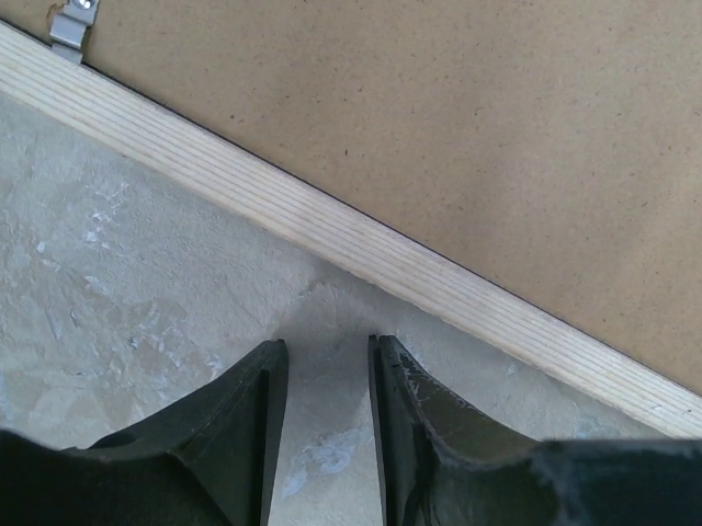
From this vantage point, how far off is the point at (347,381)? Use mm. 154
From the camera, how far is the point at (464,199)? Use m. 0.135
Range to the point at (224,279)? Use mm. 144
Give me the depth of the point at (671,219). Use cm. 13.8
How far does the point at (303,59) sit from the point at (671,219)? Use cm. 11.6
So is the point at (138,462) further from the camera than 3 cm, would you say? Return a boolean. true
